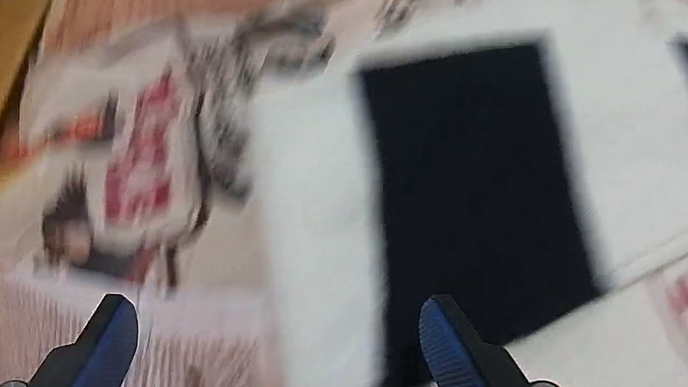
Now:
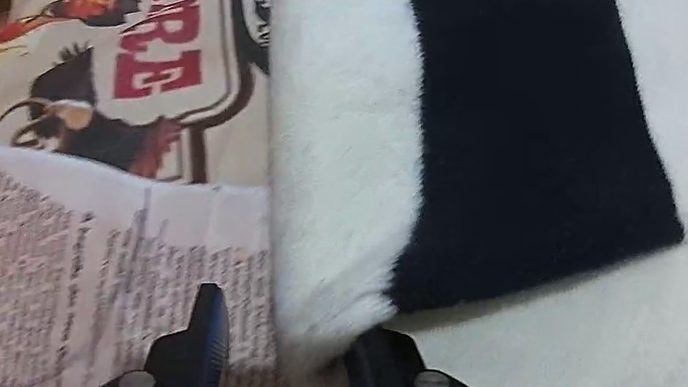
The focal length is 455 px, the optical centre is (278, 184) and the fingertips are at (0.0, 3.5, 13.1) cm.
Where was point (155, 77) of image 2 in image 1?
[138, 196]
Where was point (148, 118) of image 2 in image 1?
[135, 232]
